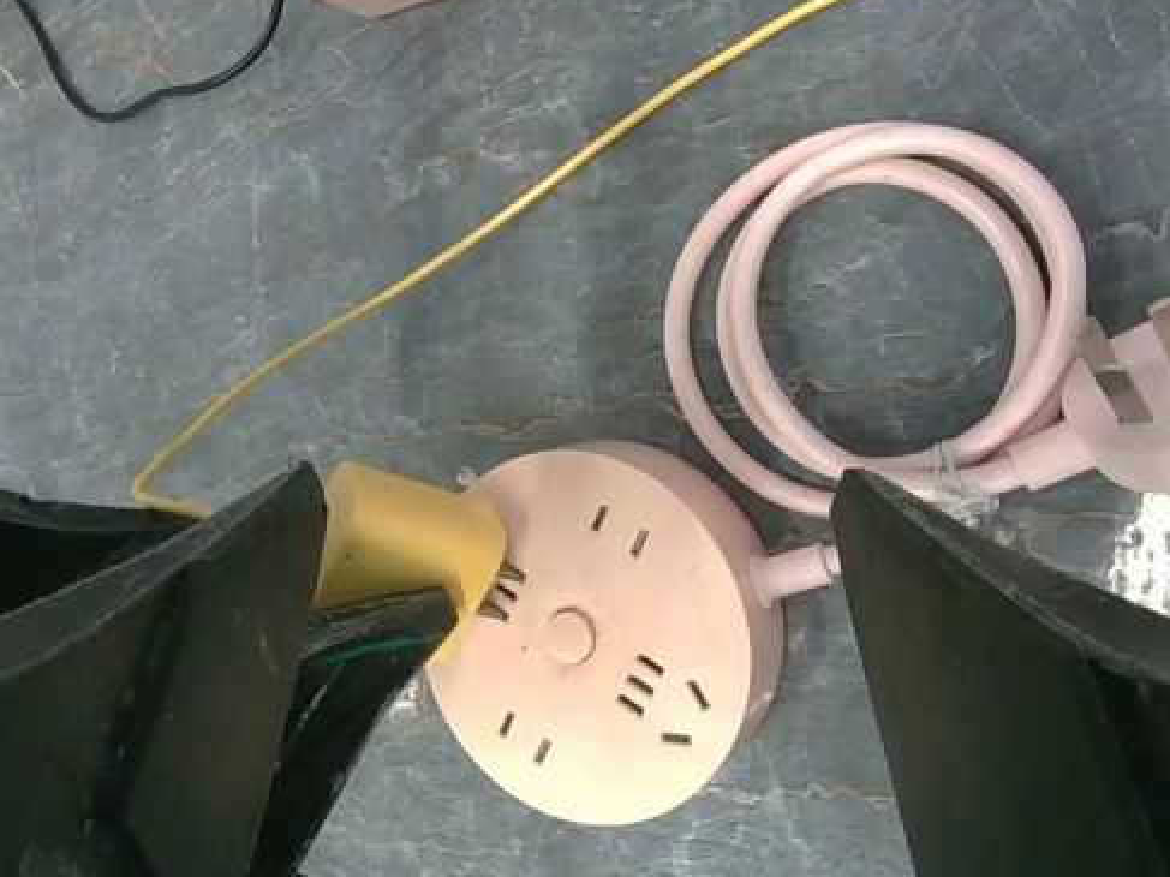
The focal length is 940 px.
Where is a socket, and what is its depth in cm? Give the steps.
Location: (613, 669)
Edge pixels: (568, 820), (654, 451)
Apparent size = √((654 − 568)² + (820 − 451)²) = 379 px
True size ≈ 10.2 cm
Depth = focal length × true size ÷ apparent size = 940 × 10.2 ÷ 379 = 25.3 cm
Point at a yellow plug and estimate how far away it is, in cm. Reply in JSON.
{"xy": [400, 537], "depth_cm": 22.6}
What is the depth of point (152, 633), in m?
0.092
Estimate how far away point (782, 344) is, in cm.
25.4
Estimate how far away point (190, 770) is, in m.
0.100
